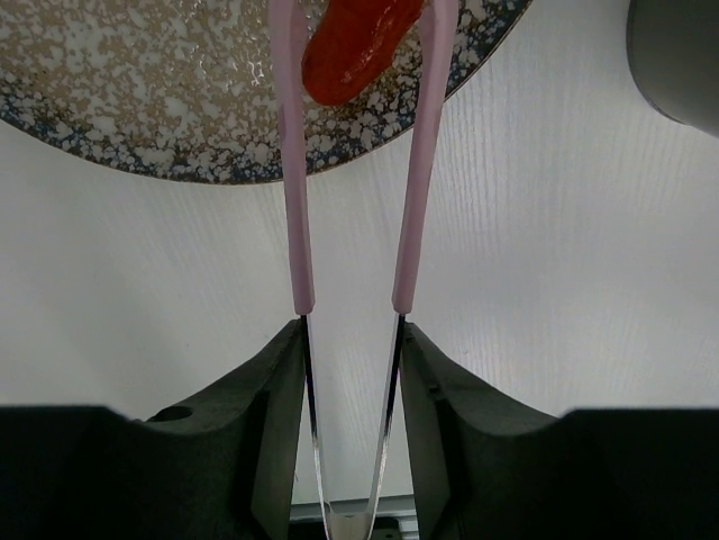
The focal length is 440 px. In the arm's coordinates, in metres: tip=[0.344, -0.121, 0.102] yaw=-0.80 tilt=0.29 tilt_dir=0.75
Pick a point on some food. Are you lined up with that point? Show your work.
Food: at (357, 36)
Where the gripper would land: (356, 216)
Offset right in the picture ≈ -0.001 m
Offset up in the picture ≈ 0.084 m
Picture right, in the arm's axes = (cos(yaw), sin(yaw)) = (cos(-0.80), sin(-0.80)) = (0.697, -0.717)
Picture up, in the arm's axes = (-sin(yaw), cos(yaw)) = (0.717, 0.697)
Move = offset right × picture right + offset up × picture up = -0.001 × (0.697, -0.717) + 0.084 × (0.717, 0.697) = (0.060, 0.059) m
New position = tip + move = (0.344, -0.121) + (0.060, 0.059) = (0.404, -0.062) m
Length of the move = √(0.060² + 0.059²) = 0.084 m
Lined up (within 0.02 m)? 0.084 ≥ 0.02, so no
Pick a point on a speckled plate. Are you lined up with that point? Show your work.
Speckled plate: at (143, 87)
Where the gripper would land: (356, 216)
Offset right in the picture ≈ -0.091 m
Offset up in the picture ≈ 0.063 m
Picture right, in the arm's axes = (cos(yaw), sin(yaw)) = (cos(-0.80), sin(-0.80)) = (0.697, -0.717)
Picture up, in the arm's axes = (-sin(yaw), cos(yaw)) = (0.717, 0.697)
Move = offset right × picture right + offset up × picture up = -0.091 × (0.697, -0.717) + 0.063 × (0.717, 0.697) = (-0.018, 0.109) m
New position = tip + move = (0.344, -0.121) + (-0.018, 0.109) = (0.326, -0.012) m
Length of the move = √((-0.018)² + 0.109²) = 0.110 m
Lined up (within 0.02 m)? 0.110 ≥ 0.02, so no
